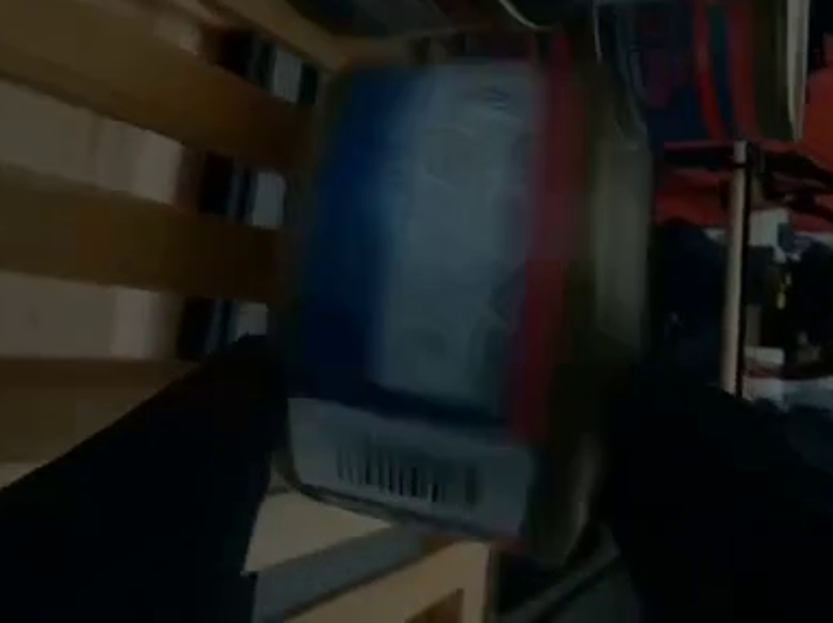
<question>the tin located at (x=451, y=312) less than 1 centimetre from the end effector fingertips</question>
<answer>No</answer>
